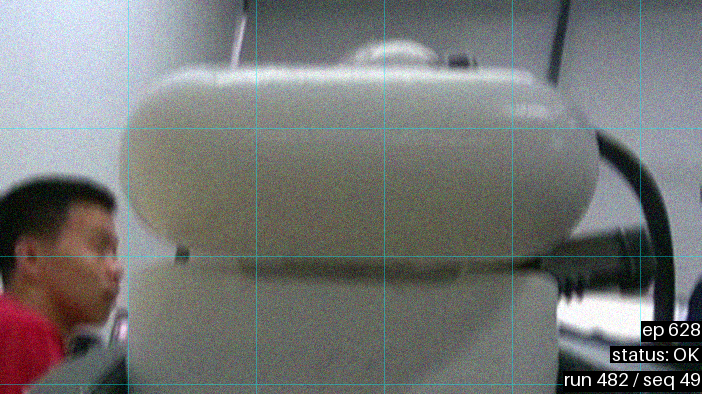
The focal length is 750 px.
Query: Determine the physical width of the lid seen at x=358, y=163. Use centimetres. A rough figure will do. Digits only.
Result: 2
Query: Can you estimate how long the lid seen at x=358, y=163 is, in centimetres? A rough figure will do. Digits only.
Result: 5
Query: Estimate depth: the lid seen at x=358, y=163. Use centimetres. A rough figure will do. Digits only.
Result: 8
